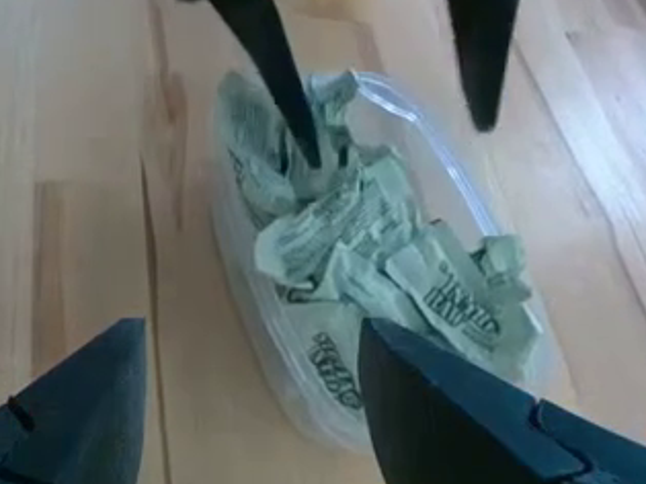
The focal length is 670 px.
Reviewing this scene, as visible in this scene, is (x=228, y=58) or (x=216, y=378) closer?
(x=216, y=378)

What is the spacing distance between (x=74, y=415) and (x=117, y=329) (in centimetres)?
2.9

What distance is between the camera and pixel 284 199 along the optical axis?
0.747 ft

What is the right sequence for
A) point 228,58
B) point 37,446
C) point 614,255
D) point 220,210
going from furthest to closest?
point 614,255 → point 228,58 → point 220,210 → point 37,446

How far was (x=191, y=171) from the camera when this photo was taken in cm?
28.0

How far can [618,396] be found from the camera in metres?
0.302

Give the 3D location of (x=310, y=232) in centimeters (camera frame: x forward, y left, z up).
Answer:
(22.8, 0.5, 0.3)

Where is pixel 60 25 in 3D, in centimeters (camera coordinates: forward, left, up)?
(29.3, 12.1, 10.0)

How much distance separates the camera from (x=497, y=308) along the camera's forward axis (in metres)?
0.241

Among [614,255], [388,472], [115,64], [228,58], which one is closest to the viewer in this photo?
[388,472]

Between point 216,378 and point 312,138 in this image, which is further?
point 216,378

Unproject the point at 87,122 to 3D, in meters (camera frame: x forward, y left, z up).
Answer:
(0.272, 0.100, 0.051)

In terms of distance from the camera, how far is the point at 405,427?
0.307ft

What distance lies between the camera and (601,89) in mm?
412

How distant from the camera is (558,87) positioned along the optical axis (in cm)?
39.8

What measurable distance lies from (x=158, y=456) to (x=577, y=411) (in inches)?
6.77

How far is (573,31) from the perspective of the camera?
432mm

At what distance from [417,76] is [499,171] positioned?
0.065 meters

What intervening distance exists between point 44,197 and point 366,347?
0.183 metres

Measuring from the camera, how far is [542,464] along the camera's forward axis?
6.8cm

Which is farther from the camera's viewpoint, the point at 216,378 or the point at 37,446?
the point at 216,378

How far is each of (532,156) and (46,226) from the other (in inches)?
9.57
